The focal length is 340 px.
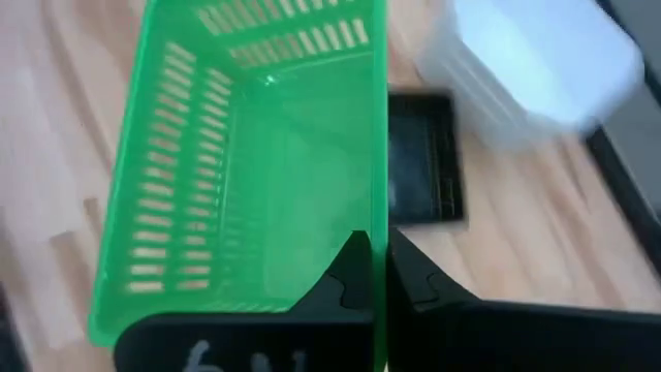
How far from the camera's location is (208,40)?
19.4cm

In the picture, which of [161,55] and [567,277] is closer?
[161,55]

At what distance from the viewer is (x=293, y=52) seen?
20.7cm

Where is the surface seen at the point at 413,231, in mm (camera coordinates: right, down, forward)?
(105, 57, 430)

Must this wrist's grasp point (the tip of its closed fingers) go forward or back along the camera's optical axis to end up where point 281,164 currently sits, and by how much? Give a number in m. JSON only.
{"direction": "forward", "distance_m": 0.091}

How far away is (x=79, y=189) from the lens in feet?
1.266

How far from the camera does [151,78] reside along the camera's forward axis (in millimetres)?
164

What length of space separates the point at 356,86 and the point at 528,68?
0.262 metres

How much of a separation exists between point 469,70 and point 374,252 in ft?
1.085

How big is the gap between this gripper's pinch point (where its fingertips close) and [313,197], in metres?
0.084

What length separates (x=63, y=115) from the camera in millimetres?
398

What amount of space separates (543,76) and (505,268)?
0.246 m

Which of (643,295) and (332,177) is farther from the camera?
(643,295)

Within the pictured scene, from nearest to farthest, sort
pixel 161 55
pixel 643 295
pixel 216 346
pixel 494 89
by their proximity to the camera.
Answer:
pixel 216 346
pixel 161 55
pixel 494 89
pixel 643 295

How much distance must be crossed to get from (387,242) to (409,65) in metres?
0.429

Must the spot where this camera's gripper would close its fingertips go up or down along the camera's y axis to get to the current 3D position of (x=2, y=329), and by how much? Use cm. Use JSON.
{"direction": "down", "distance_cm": 11.9}

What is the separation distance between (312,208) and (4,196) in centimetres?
40.2

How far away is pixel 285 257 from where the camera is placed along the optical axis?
0.607 feet

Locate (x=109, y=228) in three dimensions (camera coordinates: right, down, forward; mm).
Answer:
(-94, 18, 140)

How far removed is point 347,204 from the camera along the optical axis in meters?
0.182

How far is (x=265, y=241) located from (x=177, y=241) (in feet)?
0.152

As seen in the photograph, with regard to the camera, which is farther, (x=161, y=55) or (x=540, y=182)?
(x=540, y=182)

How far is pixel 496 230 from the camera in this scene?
455 millimetres

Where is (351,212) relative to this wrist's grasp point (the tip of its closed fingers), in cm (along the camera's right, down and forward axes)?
(0.0, -0.5, 7.1)

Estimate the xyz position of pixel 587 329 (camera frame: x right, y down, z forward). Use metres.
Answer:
(0.026, 0.015, 0.034)

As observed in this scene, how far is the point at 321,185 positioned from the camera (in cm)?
19.0

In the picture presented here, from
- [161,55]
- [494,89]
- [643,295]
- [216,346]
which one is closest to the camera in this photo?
[216,346]
